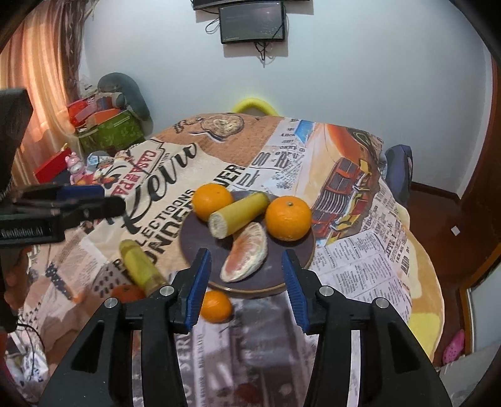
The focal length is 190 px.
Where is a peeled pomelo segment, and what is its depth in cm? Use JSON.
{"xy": [246, 257], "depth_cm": 22.9}
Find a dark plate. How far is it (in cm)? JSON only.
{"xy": [266, 281], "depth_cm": 21.4}
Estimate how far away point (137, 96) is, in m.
1.178
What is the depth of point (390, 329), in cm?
4.8
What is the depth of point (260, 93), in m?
1.129
